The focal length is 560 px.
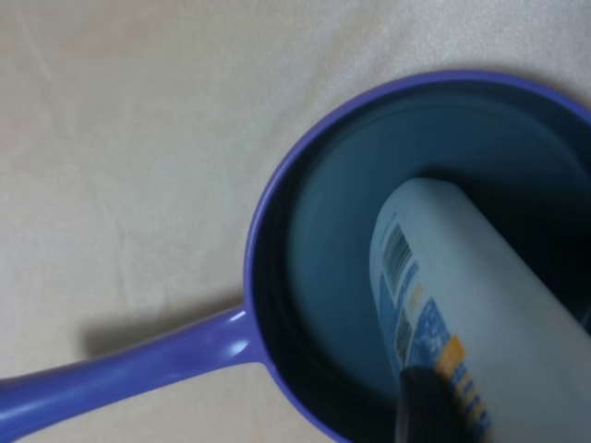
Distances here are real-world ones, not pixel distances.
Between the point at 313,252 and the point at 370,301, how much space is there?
0.112 ft

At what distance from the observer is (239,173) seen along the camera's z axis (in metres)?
0.248

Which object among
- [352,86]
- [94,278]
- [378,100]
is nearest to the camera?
[378,100]

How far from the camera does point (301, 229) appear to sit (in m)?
0.249

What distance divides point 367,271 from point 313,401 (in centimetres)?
6.0

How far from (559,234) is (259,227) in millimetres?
127

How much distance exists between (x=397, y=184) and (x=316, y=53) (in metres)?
0.065

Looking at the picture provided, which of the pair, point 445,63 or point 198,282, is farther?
point 198,282

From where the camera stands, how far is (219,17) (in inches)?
9.23

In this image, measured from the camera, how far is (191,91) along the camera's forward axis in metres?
0.242

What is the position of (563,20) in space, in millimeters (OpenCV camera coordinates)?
(104, -81, 223)

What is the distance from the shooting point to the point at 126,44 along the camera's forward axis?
0.790ft

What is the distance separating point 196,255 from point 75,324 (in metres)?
0.069

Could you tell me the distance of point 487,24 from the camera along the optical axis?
227mm

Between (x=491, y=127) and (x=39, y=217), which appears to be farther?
(x=39, y=217)

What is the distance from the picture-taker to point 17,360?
10.84 inches

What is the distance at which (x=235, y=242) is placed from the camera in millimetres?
254

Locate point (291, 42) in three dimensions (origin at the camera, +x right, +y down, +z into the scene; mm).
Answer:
(-4, -76, 235)

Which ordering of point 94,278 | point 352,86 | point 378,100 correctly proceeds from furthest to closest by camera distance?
point 94,278 > point 352,86 > point 378,100

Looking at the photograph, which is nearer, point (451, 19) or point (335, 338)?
point (451, 19)

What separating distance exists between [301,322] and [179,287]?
2.32 inches

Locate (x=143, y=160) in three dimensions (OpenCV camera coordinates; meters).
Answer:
(-0.070, -0.029, 0.250)

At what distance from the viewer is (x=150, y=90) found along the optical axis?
24.4 cm
